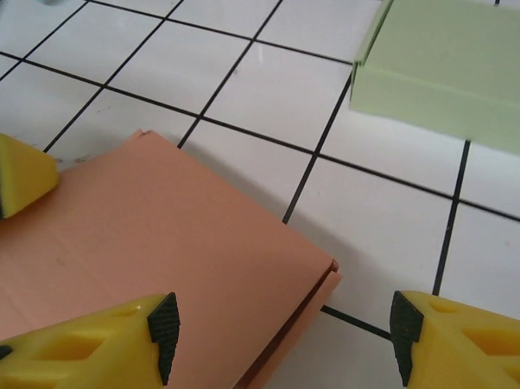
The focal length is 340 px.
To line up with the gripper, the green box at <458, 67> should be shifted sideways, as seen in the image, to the left.
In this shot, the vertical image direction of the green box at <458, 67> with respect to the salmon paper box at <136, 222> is up.
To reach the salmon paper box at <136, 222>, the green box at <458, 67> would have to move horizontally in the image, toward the left.
